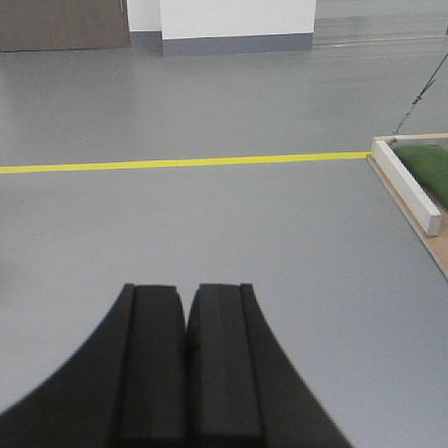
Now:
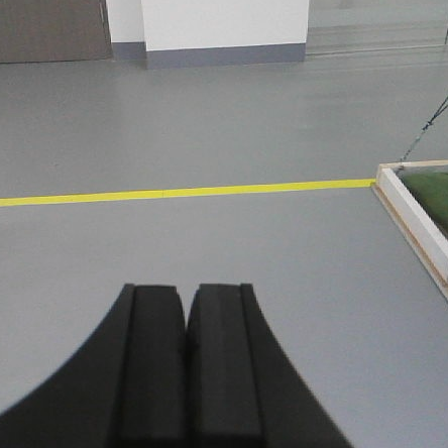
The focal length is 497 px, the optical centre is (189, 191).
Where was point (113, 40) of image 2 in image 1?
[131, 30]
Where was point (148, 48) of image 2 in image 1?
[164, 37]
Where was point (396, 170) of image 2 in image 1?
[389, 142]
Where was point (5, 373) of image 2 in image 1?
[43, 300]
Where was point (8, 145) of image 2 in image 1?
[36, 122]
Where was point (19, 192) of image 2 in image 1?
[48, 160]
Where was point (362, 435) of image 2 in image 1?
[345, 347]
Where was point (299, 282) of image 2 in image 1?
[297, 233]
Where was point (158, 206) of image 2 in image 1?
[173, 172]
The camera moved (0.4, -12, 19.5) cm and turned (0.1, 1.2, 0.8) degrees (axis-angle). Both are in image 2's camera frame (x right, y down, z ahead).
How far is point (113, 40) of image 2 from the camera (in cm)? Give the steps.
In image 1: (131, 30)
Lens distortion: small
Corrected for the turn = (131, 30) rotated by (-0.1, -1.2, -0.8) degrees = (118, 31)
Disparity in y = 31 - 40 = -9 px, too small to triangulate
Estimated depth: about 320.3 cm
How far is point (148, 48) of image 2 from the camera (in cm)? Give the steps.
In image 1: (164, 37)
Lens distortion: small
Corrected for the turn = (164, 37) rotated by (-0.1, -1.2, -0.8) degrees = (151, 38)
Disparity in y = 38 - 48 = -10 px
Pixels from centre = 38 - 191 = -153 px
Depth = (focal length * move down - pixels from centre * move ahead) / disparity = (497 * (-12) - (-153) * 19.5) / (-10) = (-5964 - (-2983.5)) / (-10) = -2980.5 / (-10) = 298.1 cm
